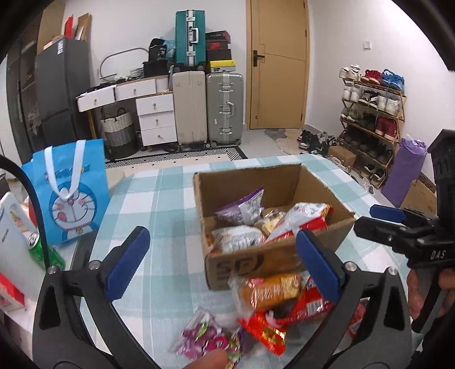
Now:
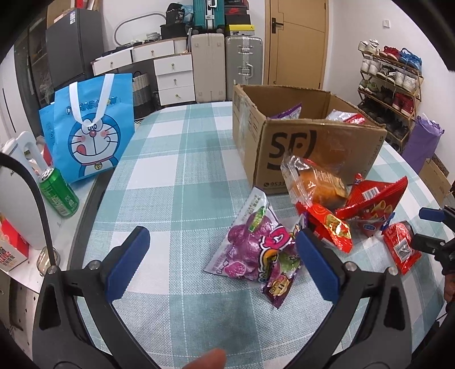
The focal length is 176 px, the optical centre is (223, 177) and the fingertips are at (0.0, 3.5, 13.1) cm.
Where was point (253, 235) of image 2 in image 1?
[198, 341]
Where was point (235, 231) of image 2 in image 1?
[188, 333]
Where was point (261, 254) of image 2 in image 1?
[204, 354]
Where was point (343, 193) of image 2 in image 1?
[294, 292]
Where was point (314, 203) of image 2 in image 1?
[255, 315]
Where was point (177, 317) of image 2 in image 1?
out of view
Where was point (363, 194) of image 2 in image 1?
[307, 305]
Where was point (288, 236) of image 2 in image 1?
[227, 342]
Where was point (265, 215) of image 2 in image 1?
[209, 326]
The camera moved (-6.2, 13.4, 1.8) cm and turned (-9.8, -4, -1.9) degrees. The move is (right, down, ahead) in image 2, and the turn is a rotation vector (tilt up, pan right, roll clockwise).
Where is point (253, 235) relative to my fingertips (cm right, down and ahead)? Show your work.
Same point in image 1: (198, 341)
Lens distortion: too large to triangulate
Depth by eye ≈ 18.5 cm
Right of the camera ≈ 3.3 cm
Down from the camera ≈ 6.4 cm
From the fingertips = (right, down, depth) - fingertips = (3.3, 6.4, 18.5) - (0.0, 3.5, 13.1) = (3.3, 2.9, 5.4) cm
Would closing now pinch that exact spot? no
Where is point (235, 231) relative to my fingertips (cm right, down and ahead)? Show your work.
Same point in image 1: (188, 333)
Lens distortion: too large to triangulate
Depth by eye ≈ 20.2 cm
Right of the camera ≈ 1.5 cm
Down from the camera ≈ 6.4 cm
From the fingertips = (right, down, depth) - fingertips = (1.5, 6.4, 20.2) - (0.0, 3.5, 13.1) = (1.5, 2.9, 7.1) cm
Would closing now pinch that exact spot? no
